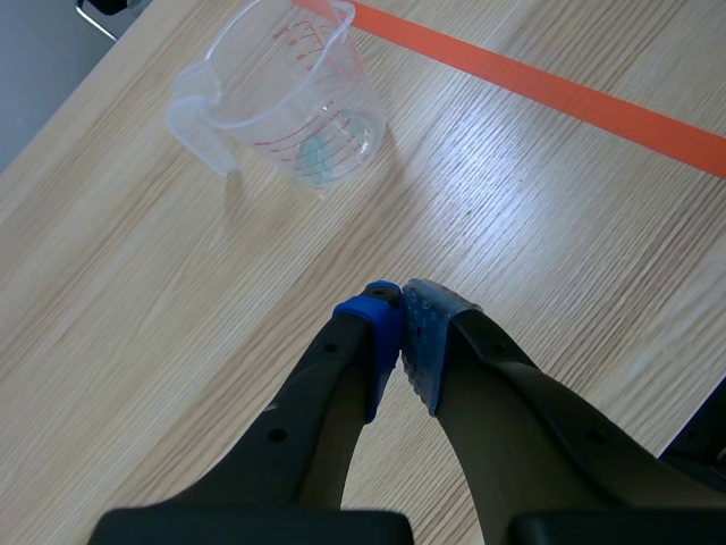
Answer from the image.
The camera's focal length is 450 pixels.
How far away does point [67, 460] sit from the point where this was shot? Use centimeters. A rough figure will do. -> 30 cm.
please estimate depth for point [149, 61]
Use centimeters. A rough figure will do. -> 44 cm.
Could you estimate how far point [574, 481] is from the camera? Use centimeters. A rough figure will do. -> 6 cm.
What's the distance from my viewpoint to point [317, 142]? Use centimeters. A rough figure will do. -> 24 cm.
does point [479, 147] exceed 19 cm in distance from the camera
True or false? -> True.
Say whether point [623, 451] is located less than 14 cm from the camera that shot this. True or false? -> True.
